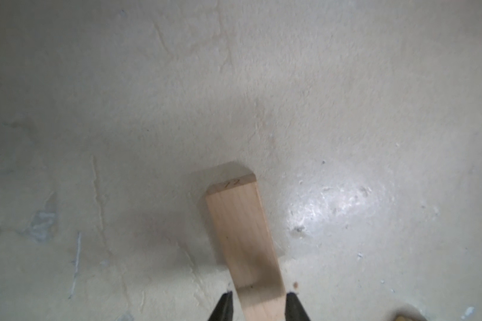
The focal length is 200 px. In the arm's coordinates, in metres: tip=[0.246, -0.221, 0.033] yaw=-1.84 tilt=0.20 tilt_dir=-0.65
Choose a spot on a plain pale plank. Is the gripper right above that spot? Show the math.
Plain pale plank: at (242, 239)
Spot straight below the gripper: (257, 274)
Offset right in the image ≈ -0.007 m
Offset up in the image ≈ 0.019 m
Image right, in the arm's axes = (cos(yaw), sin(yaw)) = (cos(-1.84), sin(-1.84)) = (-0.266, -0.964)
Image up, in the arm's axes = (-sin(yaw), cos(yaw)) = (0.964, -0.266)
Move = offset right × image right + offset up × image up = -0.007 × (-0.266, -0.964) + 0.019 × (0.964, -0.266) = (0.020, 0.002) m
Goal = tip + move = (0.246, -0.221) + (0.020, 0.002) = (0.266, -0.219) m
Distance to move = √(0.020² + 0.002²) = 0.02010 m
Lined up (within 0.02 m)? 0.02010 ≥ 0.02, so no
